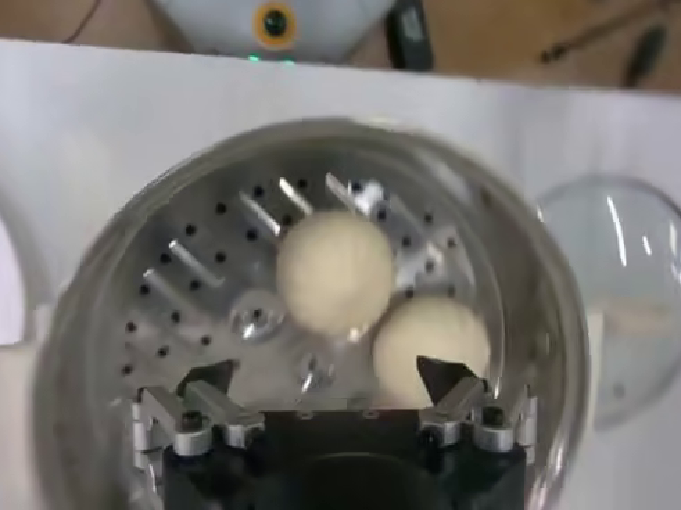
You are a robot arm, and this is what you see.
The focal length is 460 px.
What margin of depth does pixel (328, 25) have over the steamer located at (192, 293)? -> 62.3 cm
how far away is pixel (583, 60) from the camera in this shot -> 134.0 cm
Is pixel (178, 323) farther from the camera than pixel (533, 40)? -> nope
